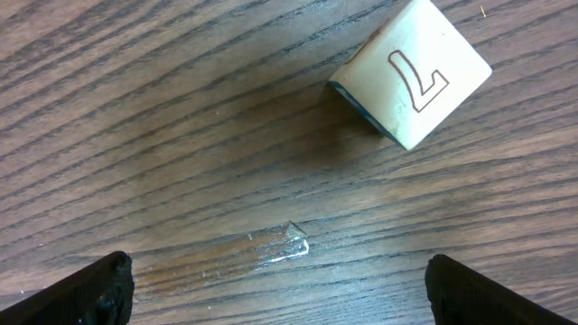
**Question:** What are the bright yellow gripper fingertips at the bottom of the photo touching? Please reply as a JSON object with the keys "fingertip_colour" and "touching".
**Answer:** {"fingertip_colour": "black, not bright yellow", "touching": "no object that can be seen"}

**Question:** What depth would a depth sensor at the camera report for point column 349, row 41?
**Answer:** 4.1 in

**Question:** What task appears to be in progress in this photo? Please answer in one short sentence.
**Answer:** The gripper appears to be getting into position to pick up a block.

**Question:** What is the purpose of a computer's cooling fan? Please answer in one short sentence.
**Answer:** A cooling fan moves air to carry heat away from the computer's components.

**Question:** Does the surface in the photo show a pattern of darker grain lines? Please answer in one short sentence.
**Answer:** Yes, darker grain lines run across the surface.

